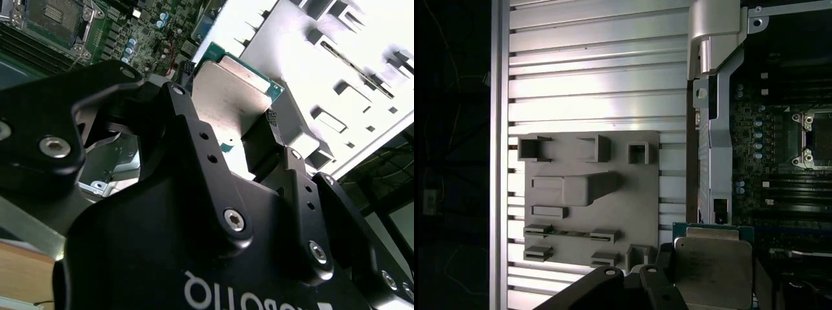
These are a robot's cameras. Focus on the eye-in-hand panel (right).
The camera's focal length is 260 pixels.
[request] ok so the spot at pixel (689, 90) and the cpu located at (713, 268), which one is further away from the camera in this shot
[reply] The spot at pixel (689, 90).
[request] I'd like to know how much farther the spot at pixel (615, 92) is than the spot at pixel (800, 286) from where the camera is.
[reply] Roughly 27.8 cm.
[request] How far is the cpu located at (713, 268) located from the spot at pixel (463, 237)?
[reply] Roughly 155.6 cm.
